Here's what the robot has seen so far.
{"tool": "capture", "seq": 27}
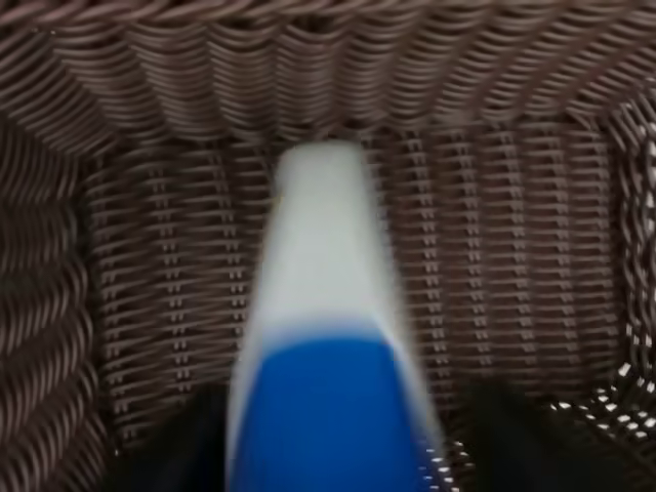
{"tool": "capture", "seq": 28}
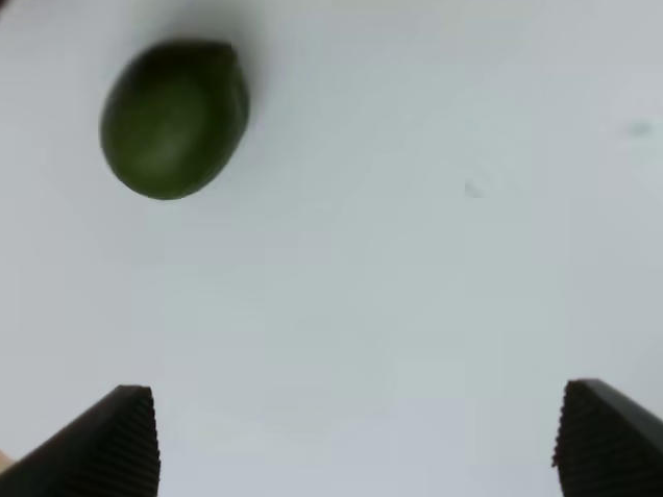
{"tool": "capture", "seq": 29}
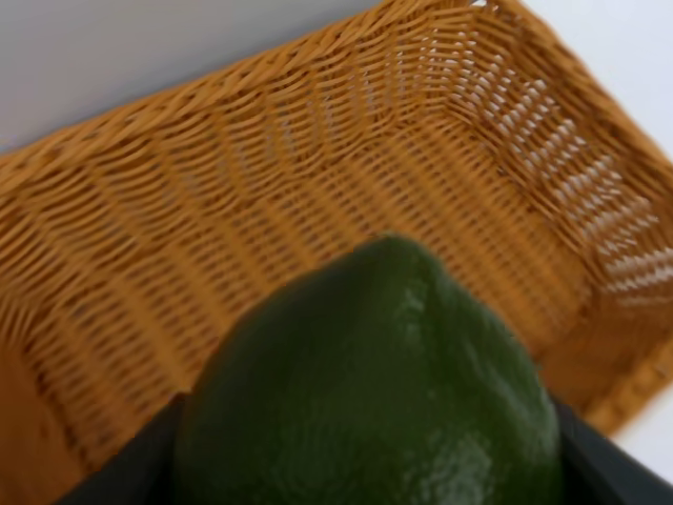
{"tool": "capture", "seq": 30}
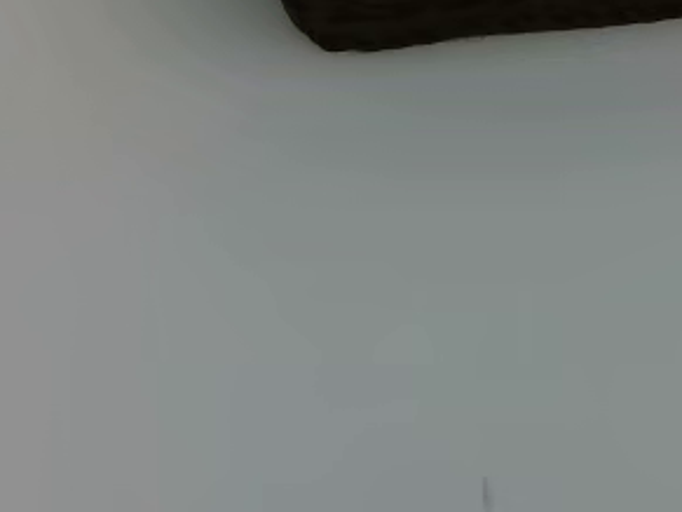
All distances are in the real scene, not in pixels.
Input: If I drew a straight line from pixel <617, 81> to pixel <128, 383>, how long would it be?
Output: 21.9 cm
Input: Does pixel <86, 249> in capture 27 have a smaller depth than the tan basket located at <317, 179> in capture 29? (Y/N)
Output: Y
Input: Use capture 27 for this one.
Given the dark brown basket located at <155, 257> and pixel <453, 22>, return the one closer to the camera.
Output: Pixel <453, 22>
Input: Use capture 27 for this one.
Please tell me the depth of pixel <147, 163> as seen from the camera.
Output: 24.3 cm
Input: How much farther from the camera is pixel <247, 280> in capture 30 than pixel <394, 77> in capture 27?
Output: 25.9 cm
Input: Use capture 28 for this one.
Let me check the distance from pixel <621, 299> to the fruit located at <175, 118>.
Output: 22.3 cm
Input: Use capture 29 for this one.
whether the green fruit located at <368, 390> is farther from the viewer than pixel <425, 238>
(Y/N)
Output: N
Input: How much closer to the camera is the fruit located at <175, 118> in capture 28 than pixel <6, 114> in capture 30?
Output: 29.2 cm
